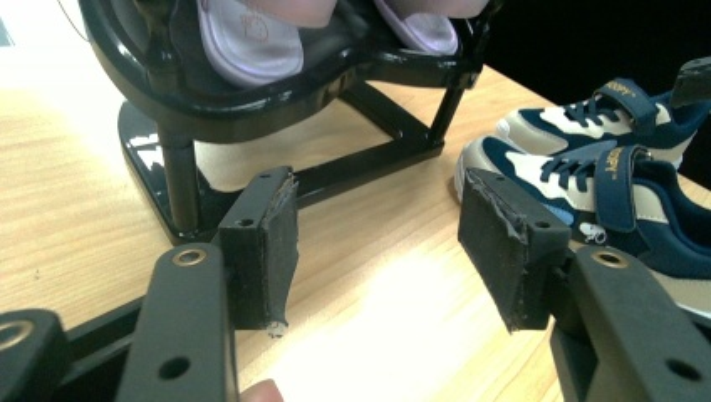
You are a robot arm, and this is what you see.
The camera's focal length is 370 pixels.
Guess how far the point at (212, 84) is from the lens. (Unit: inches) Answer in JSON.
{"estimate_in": 6.9}

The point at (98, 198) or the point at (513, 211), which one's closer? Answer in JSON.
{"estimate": "point at (513, 211)"}

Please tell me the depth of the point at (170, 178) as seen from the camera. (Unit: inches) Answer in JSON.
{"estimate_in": 7.7}

